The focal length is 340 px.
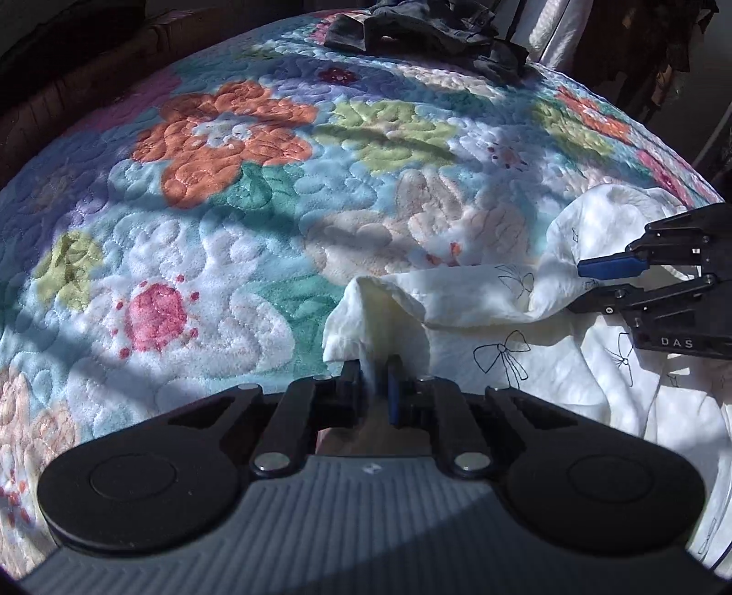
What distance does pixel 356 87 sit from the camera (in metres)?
0.333

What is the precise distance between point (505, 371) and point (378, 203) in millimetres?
135

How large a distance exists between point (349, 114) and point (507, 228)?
0.177m

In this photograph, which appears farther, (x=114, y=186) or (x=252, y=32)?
(x=252, y=32)

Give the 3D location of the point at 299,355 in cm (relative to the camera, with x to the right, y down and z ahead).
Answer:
(-3.4, 3.5, 16.2)

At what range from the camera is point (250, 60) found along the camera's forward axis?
0.341 metres

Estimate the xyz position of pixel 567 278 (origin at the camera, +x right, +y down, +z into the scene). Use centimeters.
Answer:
(12.4, -0.2, 18.8)

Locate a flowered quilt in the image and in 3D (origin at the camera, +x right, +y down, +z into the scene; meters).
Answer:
(206, 137), at (-0.137, -0.122, 0.246)

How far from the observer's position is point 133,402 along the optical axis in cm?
13.5

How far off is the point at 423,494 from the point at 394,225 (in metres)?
0.182

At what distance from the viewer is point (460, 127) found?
0.313 m

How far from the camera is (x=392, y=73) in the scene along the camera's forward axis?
0.373 m

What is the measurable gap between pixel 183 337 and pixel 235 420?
107mm

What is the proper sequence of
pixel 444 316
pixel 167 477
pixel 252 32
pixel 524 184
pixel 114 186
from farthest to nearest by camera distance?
pixel 252 32 → pixel 524 184 → pixel 114 186 → pixel 444 316 → pixel 167 477

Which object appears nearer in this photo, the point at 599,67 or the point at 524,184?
the point at 524,184

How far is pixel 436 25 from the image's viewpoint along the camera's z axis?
41.1 cm

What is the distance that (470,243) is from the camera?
0.729ft

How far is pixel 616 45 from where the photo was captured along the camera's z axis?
1.955ft
